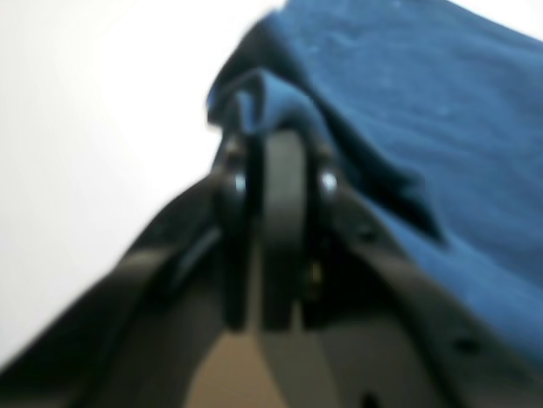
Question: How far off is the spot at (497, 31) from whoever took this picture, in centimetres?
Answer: ~29.6 centimetres

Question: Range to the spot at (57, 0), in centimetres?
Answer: ~29.2 centimetres

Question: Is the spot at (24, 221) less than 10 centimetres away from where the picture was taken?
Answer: no

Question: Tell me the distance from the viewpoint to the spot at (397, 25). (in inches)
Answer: ~11.5 inches

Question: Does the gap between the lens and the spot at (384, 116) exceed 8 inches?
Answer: yes

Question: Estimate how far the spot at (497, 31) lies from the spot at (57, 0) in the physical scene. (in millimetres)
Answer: ~277 millimetres

